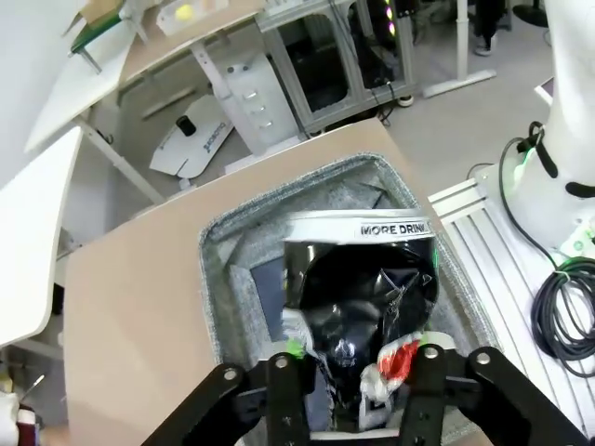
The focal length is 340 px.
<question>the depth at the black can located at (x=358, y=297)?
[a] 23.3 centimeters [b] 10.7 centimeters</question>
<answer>b</answer>
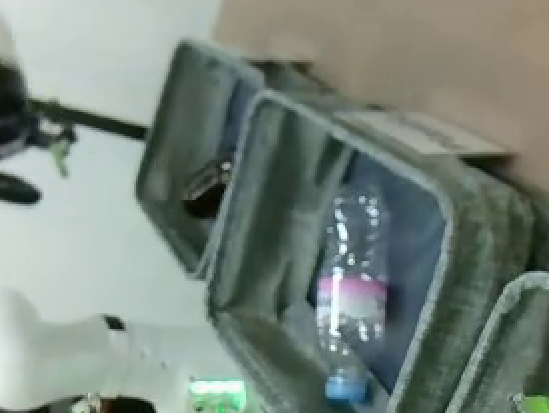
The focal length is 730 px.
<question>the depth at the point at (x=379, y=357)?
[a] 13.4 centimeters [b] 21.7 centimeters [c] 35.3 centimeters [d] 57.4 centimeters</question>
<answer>d</answer>
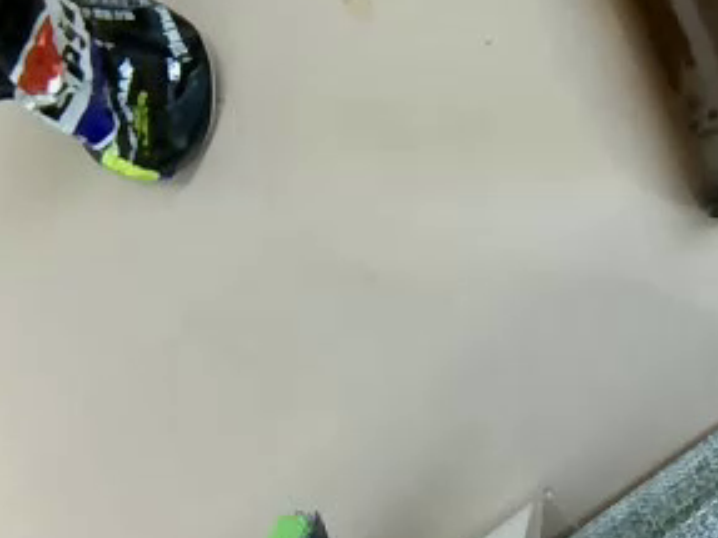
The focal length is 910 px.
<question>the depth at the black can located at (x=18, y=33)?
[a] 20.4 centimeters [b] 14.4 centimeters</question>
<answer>a</answer>
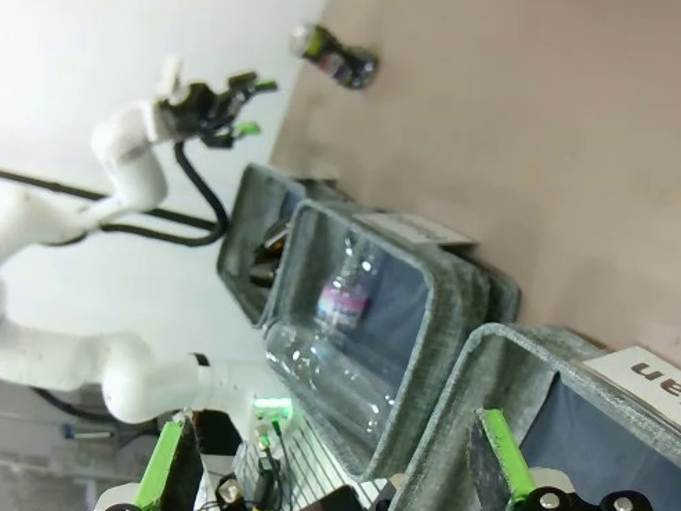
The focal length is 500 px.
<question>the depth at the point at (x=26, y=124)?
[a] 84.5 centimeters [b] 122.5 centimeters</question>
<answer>b</answer>
